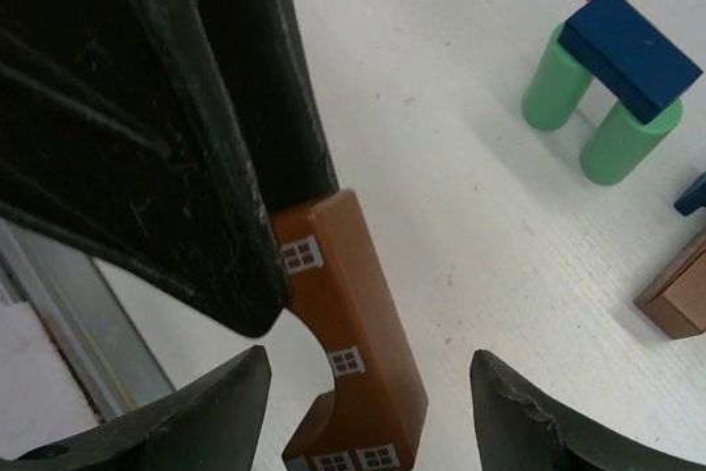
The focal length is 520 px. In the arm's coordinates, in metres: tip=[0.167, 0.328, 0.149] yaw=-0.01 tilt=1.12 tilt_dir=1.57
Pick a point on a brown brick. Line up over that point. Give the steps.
Brown brick: at (701, 285)
Spot straight below the gripper: (368, 363)
Gap right in the picture ≈ 0.158 m
Gap up in the picture ≈ 0.052 m
Picture right, in the arm's axes = (cos(yaw), sin(yaw)) = (cos(-0.01), sin(-0.01)) = (1.000, -0.010)
Picture up, in the arm's axes = (-sin(yaw), cos(yaw)) = (0.010, 1.000)
Move = gap right * picture right + gap up * picture up = 0.158 * (1.000, -0.010) + 0.052 * (0.010, 1.000) = (0.159, 0.050) m
Target = tip + move = (0.167, 0.328) + (0.159, 0.050) = (0.326, 0.378) m
Length of the move = sqrt(0.159^2 + 0.050^2) = 0.167 m
Lined up before the move (within 0.02 m)? 0.167 >= 0.02, so no
